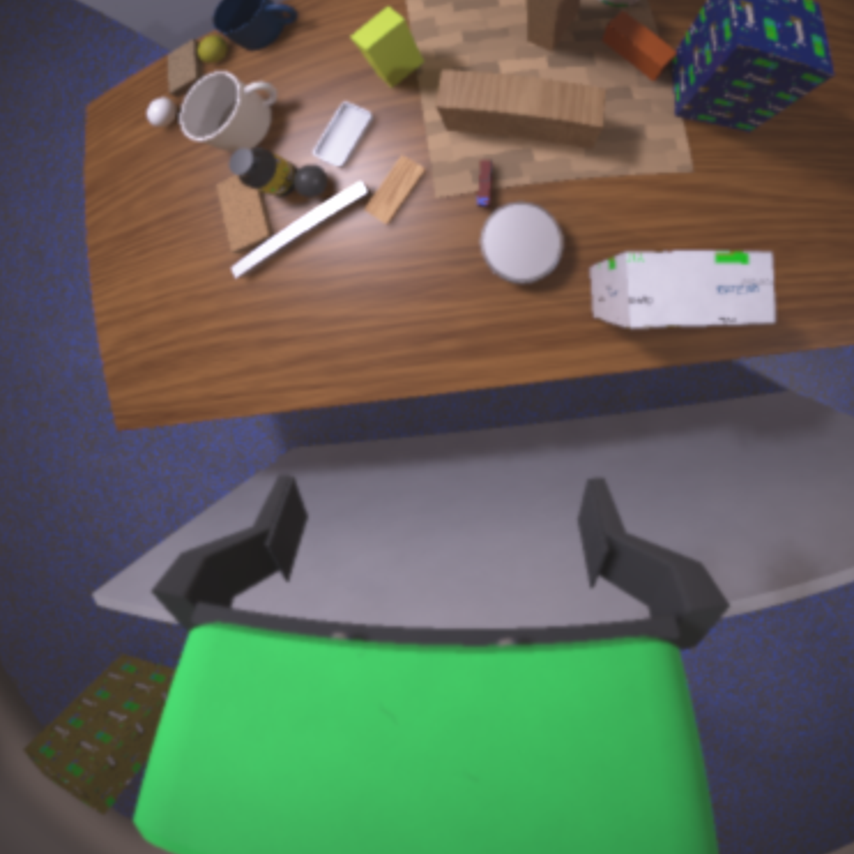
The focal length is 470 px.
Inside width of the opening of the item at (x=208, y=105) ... 8.4 cm
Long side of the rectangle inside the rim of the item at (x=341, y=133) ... 7.1 cm
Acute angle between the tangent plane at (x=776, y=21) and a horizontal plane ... 0 degrees
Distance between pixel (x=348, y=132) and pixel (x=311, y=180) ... 8.0 cm
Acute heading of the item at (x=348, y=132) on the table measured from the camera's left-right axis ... 60 degrees
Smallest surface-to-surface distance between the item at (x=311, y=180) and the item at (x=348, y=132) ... 1.0 cm
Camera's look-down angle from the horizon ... 70 degrees
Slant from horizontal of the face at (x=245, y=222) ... 0 degrees
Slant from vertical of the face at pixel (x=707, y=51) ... 0 degrees
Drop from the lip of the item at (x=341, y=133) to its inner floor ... 1.0 cm
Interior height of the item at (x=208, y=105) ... 7.6 cm
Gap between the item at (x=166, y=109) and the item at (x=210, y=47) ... 7.2 cm
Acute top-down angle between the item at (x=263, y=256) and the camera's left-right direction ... 28 degrees
